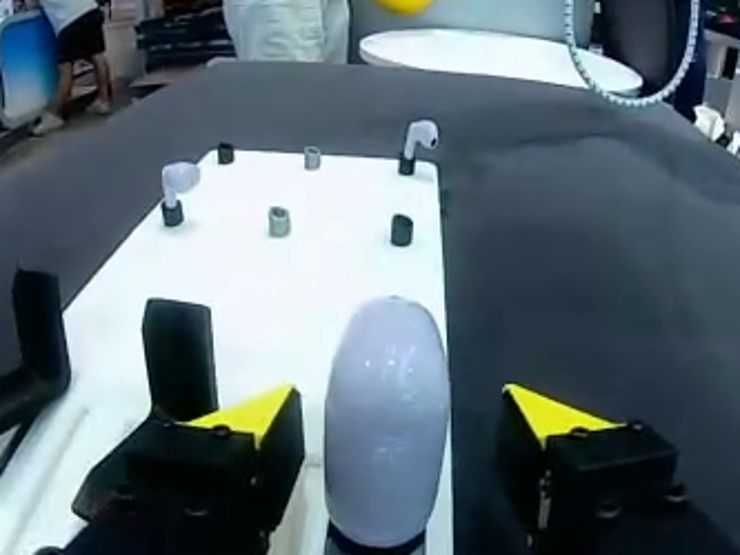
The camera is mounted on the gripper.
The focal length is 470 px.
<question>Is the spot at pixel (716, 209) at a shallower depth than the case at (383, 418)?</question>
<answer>nope</answer>
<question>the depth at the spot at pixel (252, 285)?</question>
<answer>Looking through the camera, the spot at pixel (252, 285) is about 0.190 meters away.</answer>
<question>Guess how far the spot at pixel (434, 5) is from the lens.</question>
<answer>Along the camera's viewing axis, the spot at pixel (434, 5) is 1.094 meters out.</answer>
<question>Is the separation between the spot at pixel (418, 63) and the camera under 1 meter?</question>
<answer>yep</answer>
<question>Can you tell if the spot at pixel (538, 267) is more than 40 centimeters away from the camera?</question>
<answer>nope</answer>
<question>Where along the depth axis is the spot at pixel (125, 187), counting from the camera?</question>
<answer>Along the camera's viewing axis, the spot at pixel (125, 187) is 0.276 meters out.</answer>
